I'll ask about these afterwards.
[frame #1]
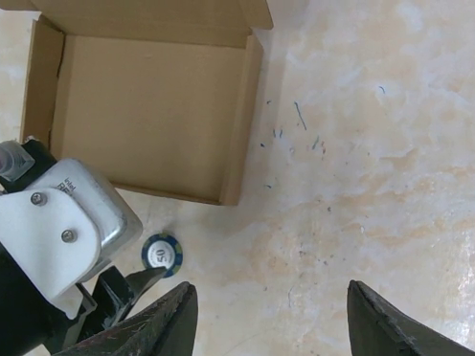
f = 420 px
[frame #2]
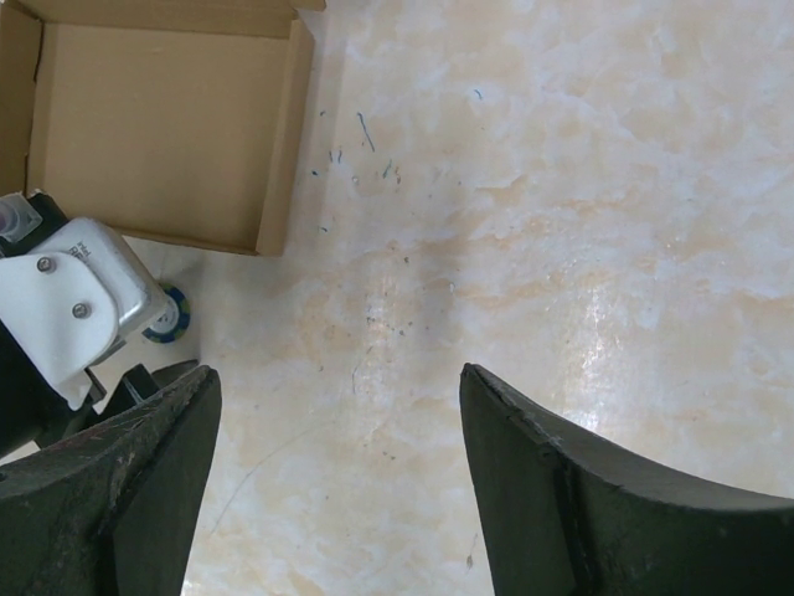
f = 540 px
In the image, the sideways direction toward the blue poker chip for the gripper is left.
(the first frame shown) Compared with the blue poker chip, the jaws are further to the right in the image.
